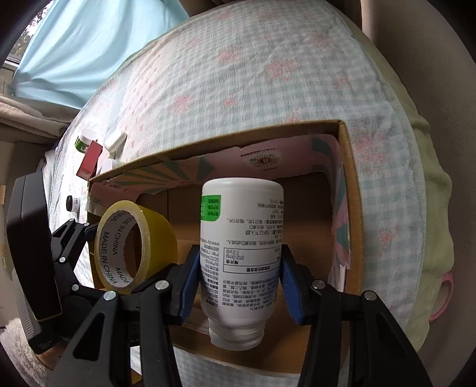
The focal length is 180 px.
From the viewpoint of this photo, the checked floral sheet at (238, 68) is 23.6 cm away.
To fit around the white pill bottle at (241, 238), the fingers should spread 4.5 cm.
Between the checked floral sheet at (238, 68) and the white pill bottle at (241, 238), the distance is 27.7 cm.
